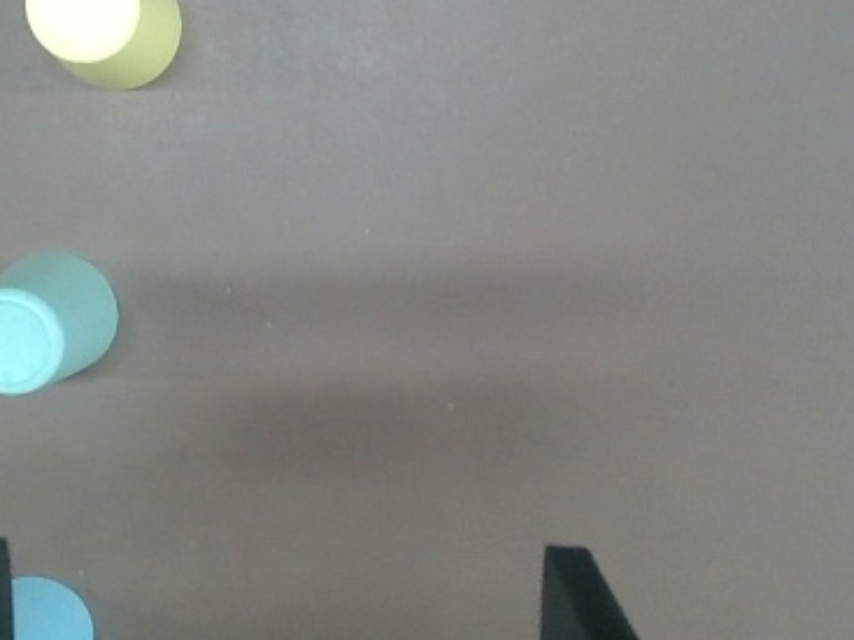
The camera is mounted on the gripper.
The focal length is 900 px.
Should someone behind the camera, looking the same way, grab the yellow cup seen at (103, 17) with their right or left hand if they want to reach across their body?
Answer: right
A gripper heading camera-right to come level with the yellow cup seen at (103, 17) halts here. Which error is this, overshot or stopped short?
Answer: overshot
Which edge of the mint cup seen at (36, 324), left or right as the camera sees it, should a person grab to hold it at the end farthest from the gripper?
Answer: left
